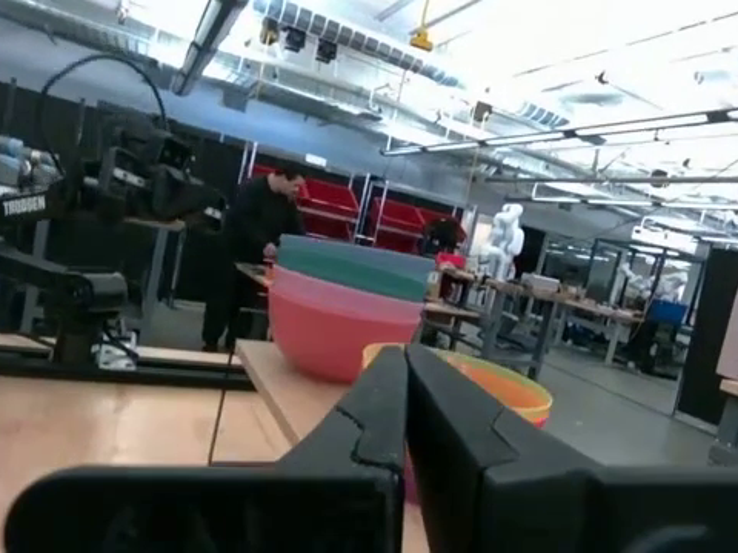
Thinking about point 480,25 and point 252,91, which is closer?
point 480,25

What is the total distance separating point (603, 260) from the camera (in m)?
5.714

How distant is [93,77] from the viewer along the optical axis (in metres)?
4.140

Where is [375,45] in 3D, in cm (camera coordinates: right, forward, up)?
(5.4, 441.6, 205.4)

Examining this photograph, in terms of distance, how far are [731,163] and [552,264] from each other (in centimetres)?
191.7

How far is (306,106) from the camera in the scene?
5.085 metres

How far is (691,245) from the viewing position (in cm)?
549.7

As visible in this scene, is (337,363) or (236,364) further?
(236,364)

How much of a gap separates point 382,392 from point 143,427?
0.600 metres

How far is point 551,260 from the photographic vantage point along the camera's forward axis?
5722 millimetres

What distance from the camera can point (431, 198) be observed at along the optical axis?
5.398 meters

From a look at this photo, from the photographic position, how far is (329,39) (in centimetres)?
445.0

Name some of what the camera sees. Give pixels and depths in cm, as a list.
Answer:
- pink bowl [334,332]: 42.1 cm
- teal bowl [359,263]: 41.1 cm

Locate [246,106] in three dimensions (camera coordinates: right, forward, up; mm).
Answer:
(-1239, 4960, 1709)

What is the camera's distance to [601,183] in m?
5.610

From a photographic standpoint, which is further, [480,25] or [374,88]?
[374,88]

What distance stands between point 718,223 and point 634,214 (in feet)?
2.682

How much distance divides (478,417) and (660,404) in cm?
558.9
